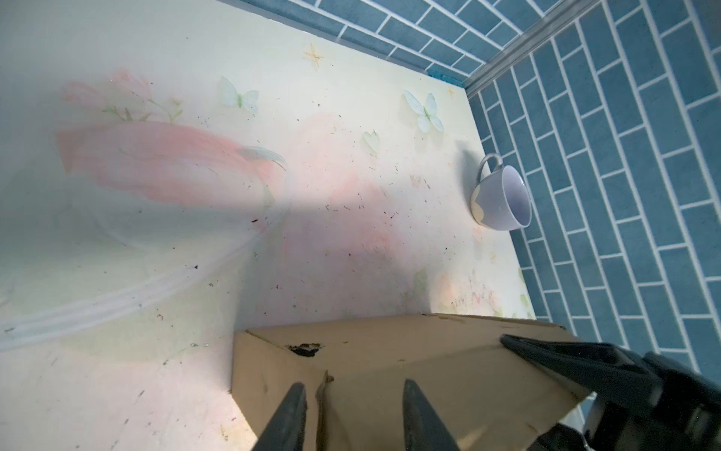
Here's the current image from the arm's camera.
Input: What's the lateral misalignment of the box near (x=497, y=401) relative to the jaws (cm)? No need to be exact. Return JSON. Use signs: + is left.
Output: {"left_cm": -8}
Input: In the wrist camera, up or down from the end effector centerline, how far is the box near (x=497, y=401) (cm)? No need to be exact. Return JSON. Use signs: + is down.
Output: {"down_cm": 4}
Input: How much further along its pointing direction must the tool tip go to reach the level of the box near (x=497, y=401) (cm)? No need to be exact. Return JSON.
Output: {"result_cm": 2}
